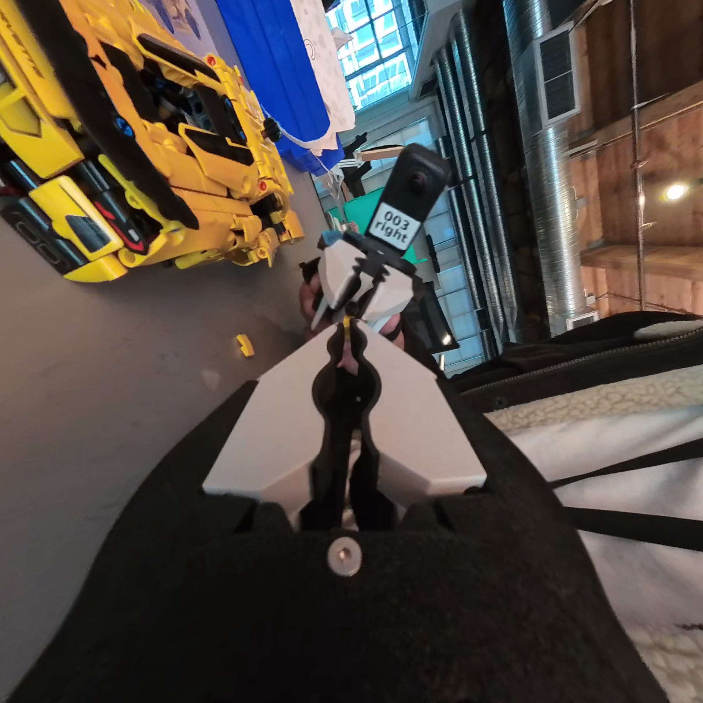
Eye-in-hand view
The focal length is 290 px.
### Depth to the blue bin located at (274,76), please. Use metres.
About 0.452 meters.

### Estimate, in the real 3D scene, the distance from the surface at (520,186) to the grey table located at (95,380). Use metres.
About 5.635 meters.

### is the grey table located at (95,380) behind the surface at (471,404) depth-wise
No.

### For the surface at (150,652) and the surface at (621,173), which is farther from the camera?
The surface at (621,173).

